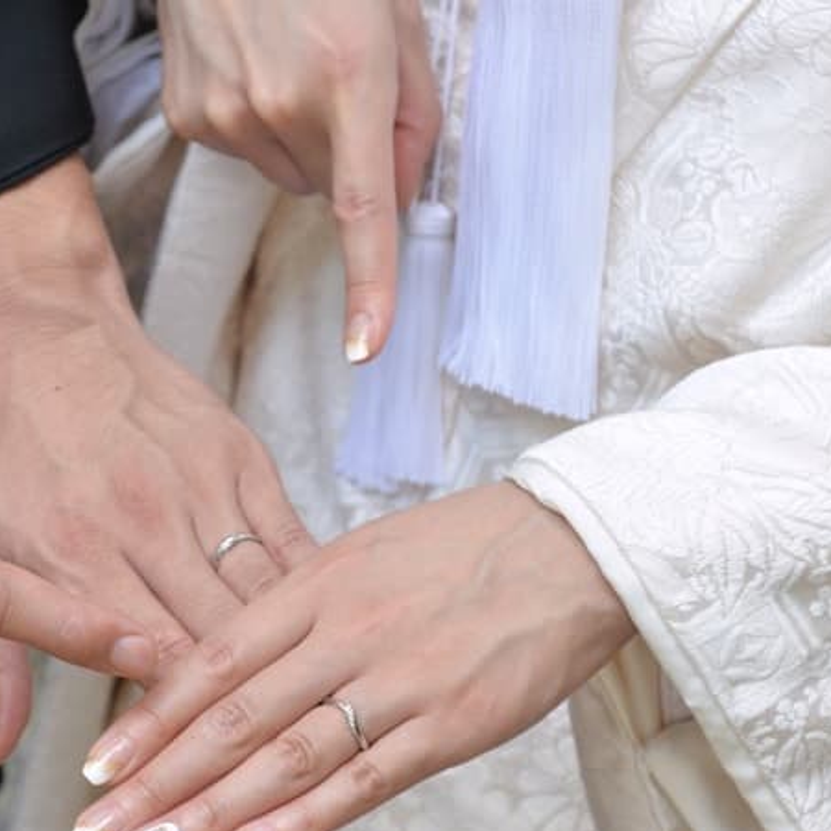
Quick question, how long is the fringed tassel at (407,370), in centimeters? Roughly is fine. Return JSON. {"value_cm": 9}
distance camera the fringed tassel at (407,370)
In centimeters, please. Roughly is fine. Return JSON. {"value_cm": 83}
